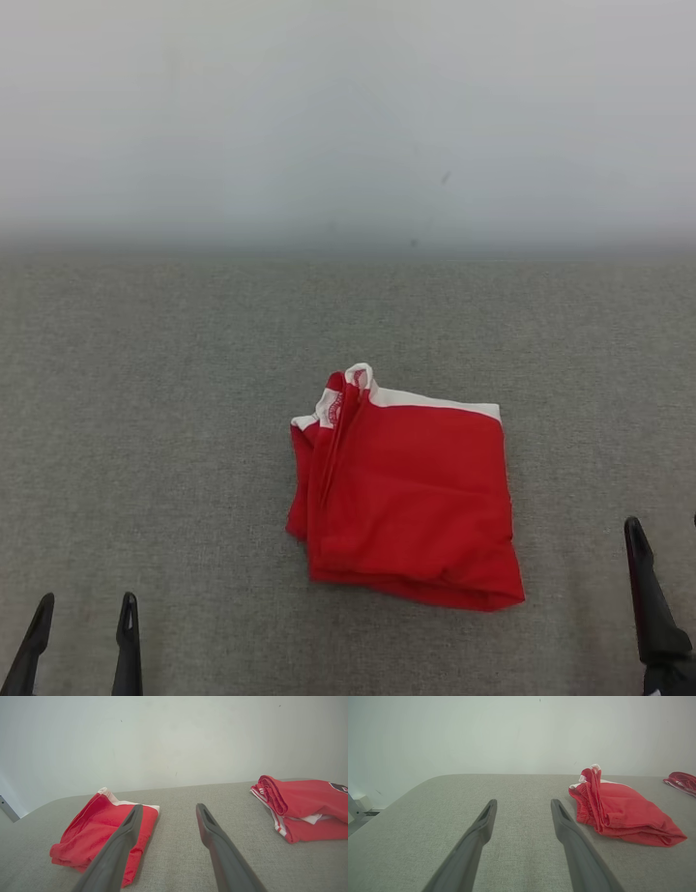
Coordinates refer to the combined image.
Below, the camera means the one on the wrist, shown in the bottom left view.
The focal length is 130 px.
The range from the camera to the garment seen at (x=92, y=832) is 22 centimeters.
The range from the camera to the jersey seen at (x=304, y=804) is 22 centimeters.
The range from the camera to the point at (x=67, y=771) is 68 centimeters.
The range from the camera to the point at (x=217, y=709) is 47 centimeters.
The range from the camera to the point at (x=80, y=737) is 60 centimeters.
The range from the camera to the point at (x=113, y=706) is 52 centimeters.
